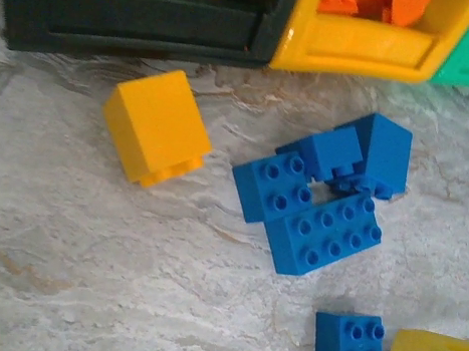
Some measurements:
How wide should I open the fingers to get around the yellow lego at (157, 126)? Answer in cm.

4.2 cm

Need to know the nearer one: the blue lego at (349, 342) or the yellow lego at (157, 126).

The yellow lego

